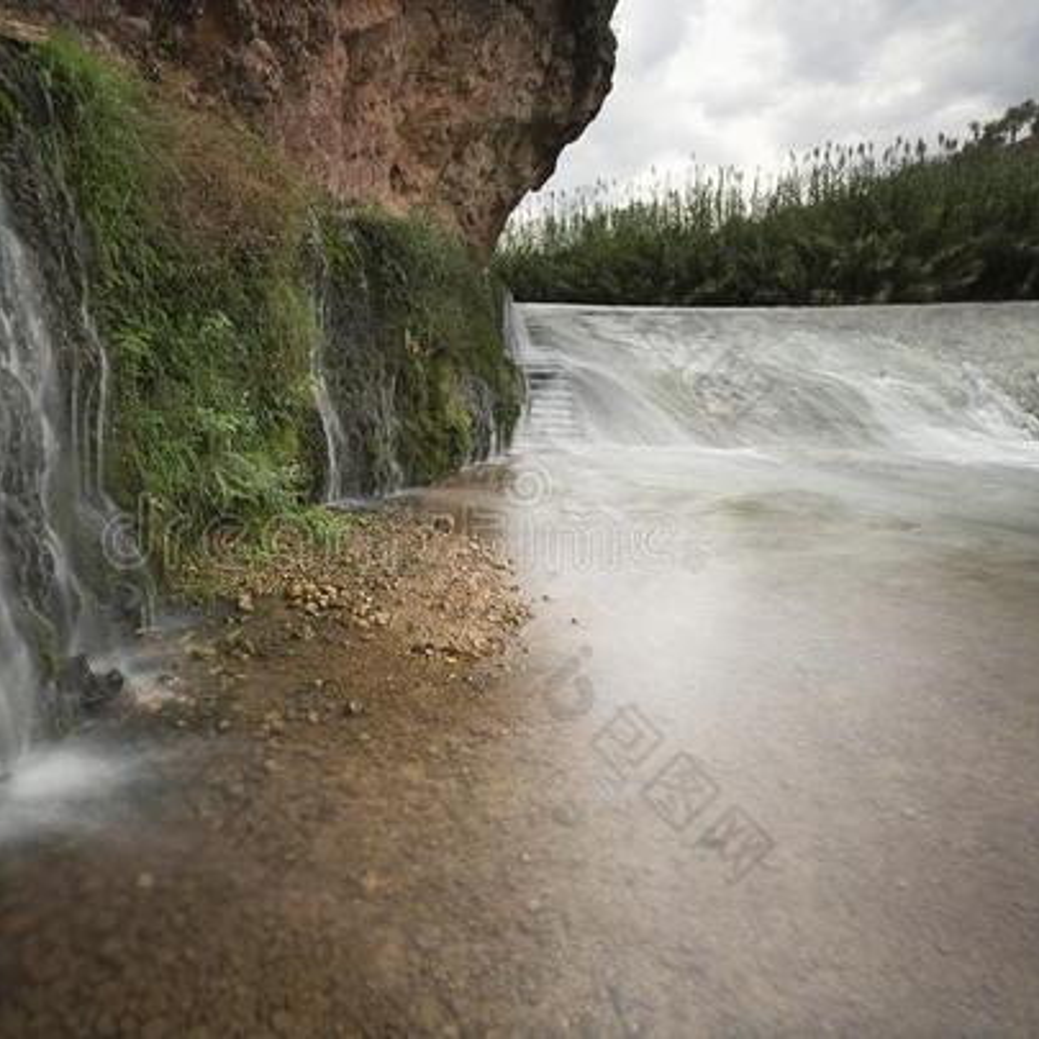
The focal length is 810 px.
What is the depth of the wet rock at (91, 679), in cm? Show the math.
Opposite edges: (56, 683), (125, 683)
True size ≈ 22.0 cm
Apparent size = 125 − 56 = 69 px
Depth = focal length × true size ÷ apparent size = 810 × 22.0 ÷ 69 = 258.3 cm
